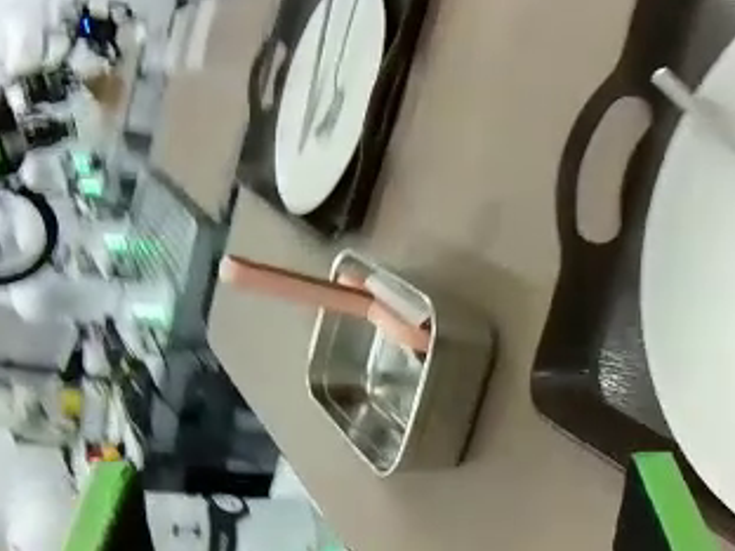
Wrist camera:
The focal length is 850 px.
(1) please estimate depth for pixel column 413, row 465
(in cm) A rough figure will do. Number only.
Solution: 55
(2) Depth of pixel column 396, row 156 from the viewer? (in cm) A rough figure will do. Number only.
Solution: 75
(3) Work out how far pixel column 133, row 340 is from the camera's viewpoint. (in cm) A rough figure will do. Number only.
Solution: 218
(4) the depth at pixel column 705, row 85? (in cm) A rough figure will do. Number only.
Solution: 40
